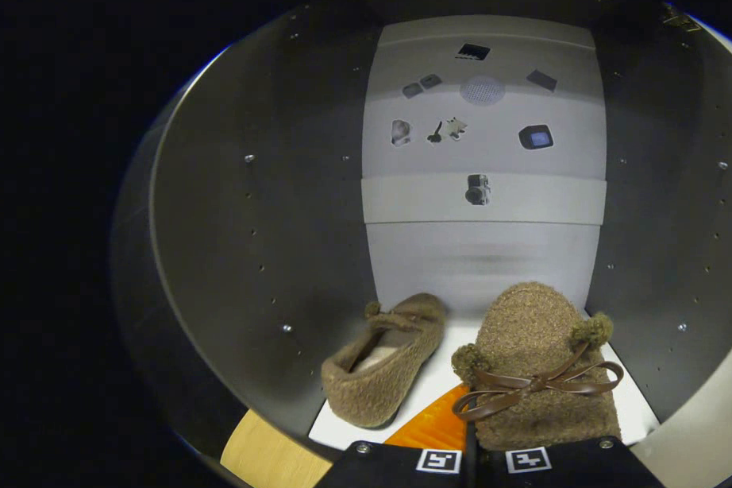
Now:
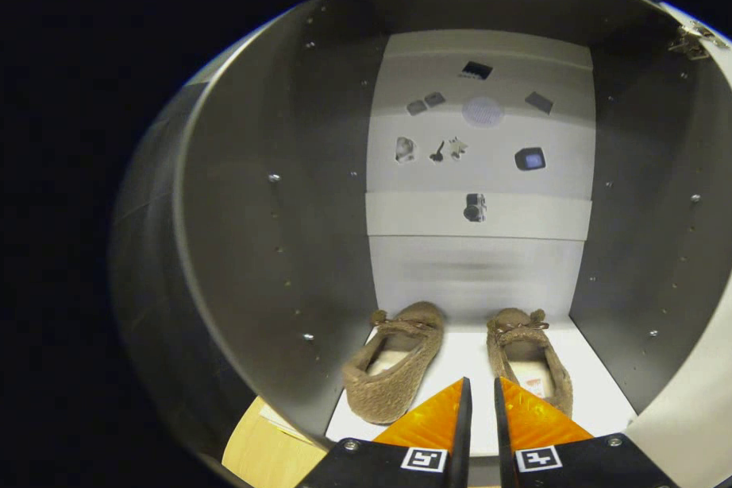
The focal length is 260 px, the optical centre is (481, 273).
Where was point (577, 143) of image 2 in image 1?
[586, 120]
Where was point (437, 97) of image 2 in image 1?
[434, 79]
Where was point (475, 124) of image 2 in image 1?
[475, 103]
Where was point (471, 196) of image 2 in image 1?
[473, 178]
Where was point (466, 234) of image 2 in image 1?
[469, 218]
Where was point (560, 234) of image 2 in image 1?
[573, 218]
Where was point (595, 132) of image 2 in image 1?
[604, 109]
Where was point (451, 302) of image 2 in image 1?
[454, 294]
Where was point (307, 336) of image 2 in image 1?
[286, 328]
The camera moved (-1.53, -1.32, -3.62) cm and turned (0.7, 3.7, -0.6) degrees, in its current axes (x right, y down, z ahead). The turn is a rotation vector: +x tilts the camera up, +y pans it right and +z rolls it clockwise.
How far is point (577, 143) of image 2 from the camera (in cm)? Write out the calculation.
Match in image 1: (586, 120)
Lens distortion: too large to triangulate
Depth by eye ≈ 32.7 cm
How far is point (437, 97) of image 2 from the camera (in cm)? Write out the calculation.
Match in image 1: (434, 79)
Lens distortion: too large to triangulate
Depth by eye ≈ 29.0 cm
